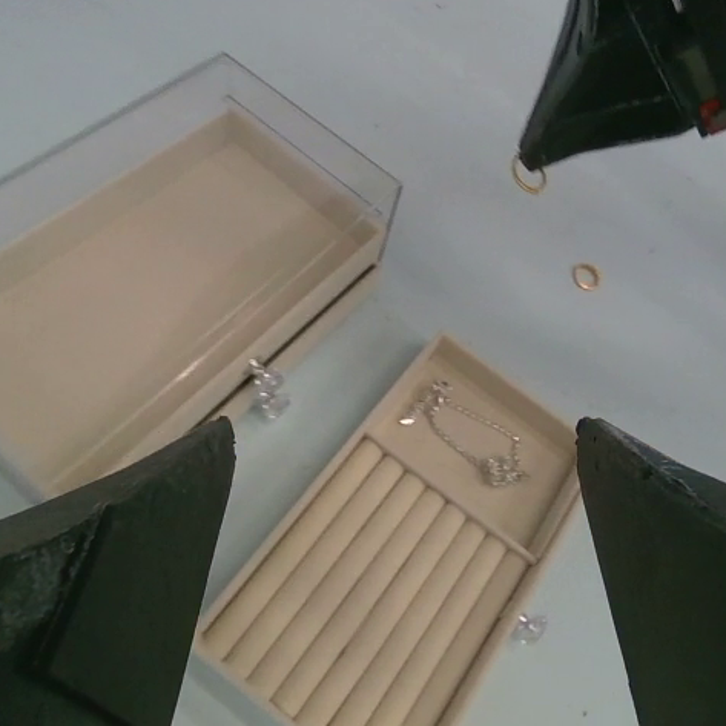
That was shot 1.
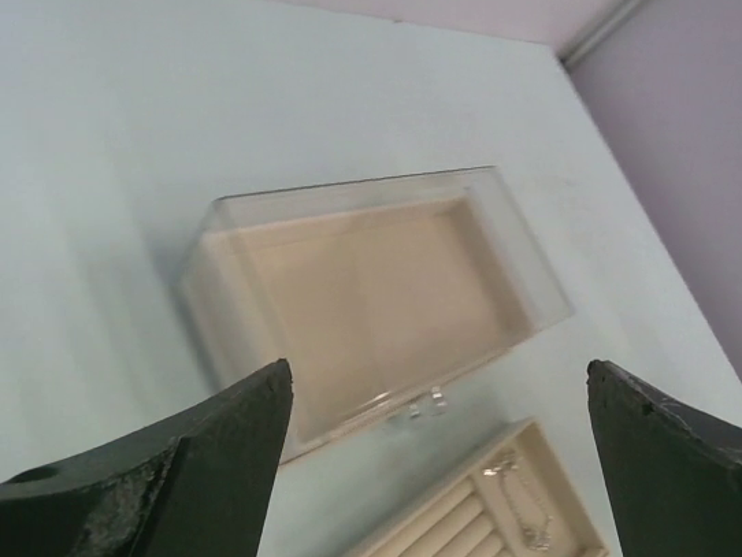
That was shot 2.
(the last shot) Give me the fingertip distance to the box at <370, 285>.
24.0 centimetres
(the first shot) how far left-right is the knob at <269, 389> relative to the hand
left: 7.4 centimetres
